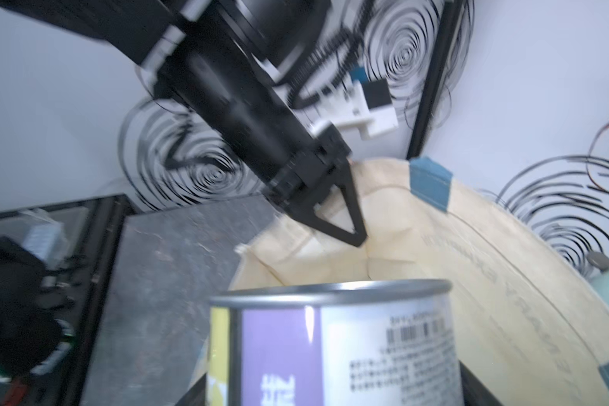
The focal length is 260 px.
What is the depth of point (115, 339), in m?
0.346
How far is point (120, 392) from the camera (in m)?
0.304
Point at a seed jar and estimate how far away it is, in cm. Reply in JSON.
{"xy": [337, 362], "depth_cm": 5.6}
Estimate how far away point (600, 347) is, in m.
0.150
